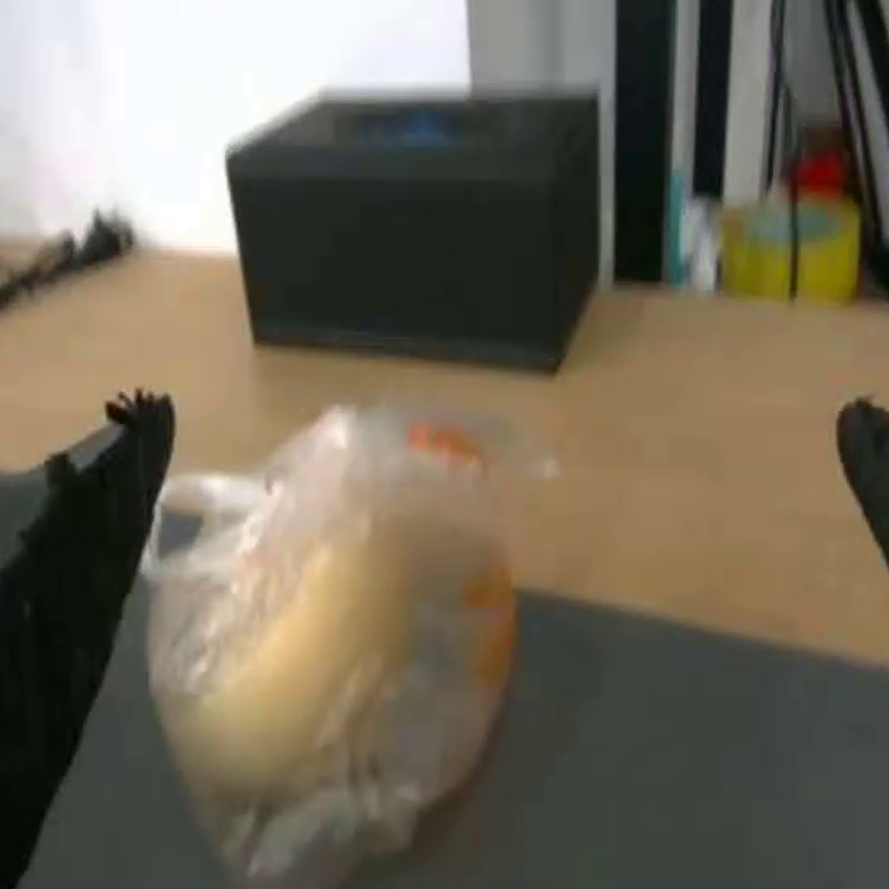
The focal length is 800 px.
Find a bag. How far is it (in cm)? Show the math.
Pixel: (338, 645)
Opposite edges: (149, 620), (507, 685)
Span in pixels = √((507 - 149)² + (685 - 620)²) = 364 px
Physical span ≈ 10.6 cm
Distance from the camera = focal length · physical span / span in pixels = 800 · 10.6 / 364 = 23.3 cm
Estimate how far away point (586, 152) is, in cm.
46.0
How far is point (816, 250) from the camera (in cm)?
73.1
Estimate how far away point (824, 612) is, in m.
0.29
